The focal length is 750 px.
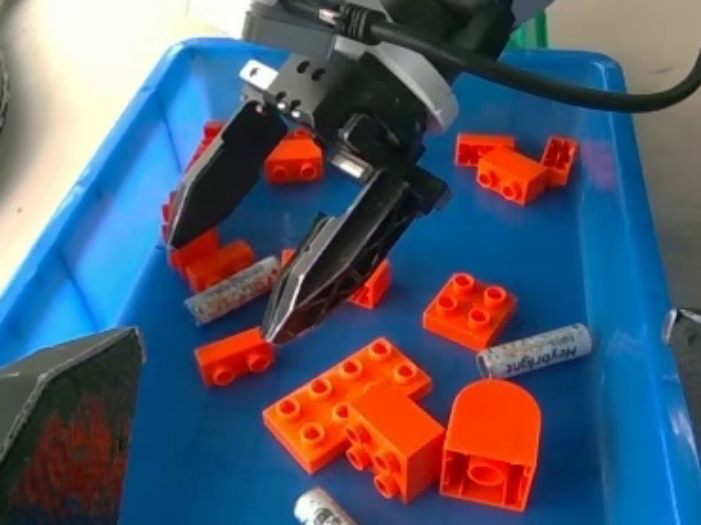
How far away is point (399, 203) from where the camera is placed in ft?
0.859

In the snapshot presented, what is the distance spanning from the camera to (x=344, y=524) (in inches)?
9.31

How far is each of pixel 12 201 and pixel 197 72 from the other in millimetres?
121

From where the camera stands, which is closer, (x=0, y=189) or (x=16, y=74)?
(x=0, y=189)

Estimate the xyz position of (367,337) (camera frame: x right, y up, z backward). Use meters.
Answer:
(0.007, -0.031, -0.310)

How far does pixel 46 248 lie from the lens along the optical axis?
10.79 inches

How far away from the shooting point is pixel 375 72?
25.0cm

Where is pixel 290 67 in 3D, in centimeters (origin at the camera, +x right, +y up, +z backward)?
(-2.2, 7.0, -27.4)

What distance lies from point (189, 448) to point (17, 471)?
0.218 meters

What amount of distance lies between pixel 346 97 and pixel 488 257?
121 millimetres

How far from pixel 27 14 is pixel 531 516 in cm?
52.3

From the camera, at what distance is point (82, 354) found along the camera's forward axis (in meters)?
0.080

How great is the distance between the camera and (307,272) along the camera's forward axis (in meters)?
0.262

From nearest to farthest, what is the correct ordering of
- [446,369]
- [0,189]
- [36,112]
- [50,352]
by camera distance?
[50,352], [446,369], [0,189], [36,112]

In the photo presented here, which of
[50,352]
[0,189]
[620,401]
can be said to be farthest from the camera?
[0,189]

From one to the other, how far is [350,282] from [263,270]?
6.3cm

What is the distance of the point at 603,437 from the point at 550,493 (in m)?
0.030

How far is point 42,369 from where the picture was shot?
0.245 ft

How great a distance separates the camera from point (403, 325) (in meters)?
0.313

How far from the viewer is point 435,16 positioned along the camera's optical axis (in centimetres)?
27.0

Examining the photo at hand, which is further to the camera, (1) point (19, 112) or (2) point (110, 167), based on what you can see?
(1) point (19, 112)

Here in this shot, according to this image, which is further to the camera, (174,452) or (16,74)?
(16,74)

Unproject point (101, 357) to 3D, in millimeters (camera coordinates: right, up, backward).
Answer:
(-28, -11, -84)
